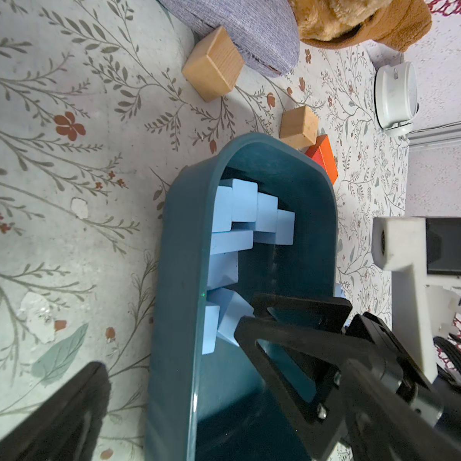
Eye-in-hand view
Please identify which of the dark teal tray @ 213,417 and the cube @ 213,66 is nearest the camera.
the cube

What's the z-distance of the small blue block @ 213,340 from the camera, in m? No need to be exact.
0.18 m

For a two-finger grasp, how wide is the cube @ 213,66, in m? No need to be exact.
0.04 m

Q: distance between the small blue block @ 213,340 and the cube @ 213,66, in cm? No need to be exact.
18 cm

